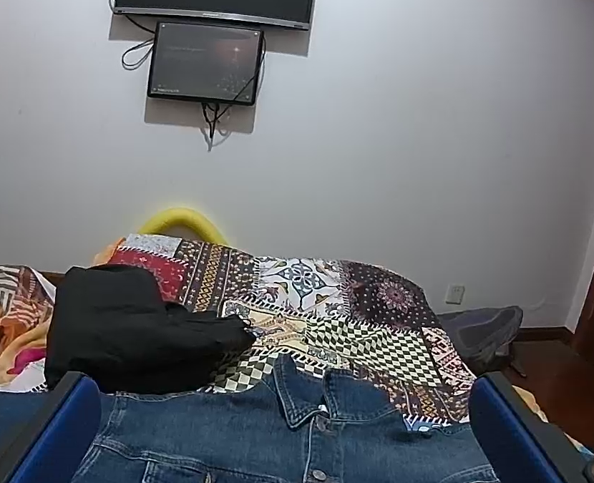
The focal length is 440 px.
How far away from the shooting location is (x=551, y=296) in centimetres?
208.7

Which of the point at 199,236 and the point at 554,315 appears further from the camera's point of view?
the point at 554,315

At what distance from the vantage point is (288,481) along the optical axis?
1.324 ft

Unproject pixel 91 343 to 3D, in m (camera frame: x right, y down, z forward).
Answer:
(-0.269, 0.133, 0.521)

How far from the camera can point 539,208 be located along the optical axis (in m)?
1.913

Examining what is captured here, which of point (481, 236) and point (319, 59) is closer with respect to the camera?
point (319, 59)

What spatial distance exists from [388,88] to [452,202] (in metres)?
0.564

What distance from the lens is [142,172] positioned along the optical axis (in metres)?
1.578

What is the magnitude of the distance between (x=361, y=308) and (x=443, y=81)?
3.880 feet

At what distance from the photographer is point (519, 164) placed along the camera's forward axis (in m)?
1.828

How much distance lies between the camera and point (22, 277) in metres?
1.001

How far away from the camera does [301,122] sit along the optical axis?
5.334 feet

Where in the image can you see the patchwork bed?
[355, 320]

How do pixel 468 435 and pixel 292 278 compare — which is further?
pixel 292 278

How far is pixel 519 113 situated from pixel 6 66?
7.158ft

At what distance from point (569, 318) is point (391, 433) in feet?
7.050

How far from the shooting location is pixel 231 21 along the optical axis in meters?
1.422

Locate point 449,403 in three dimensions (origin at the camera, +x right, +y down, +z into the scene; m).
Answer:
(0.254, 0.267, 0.662)
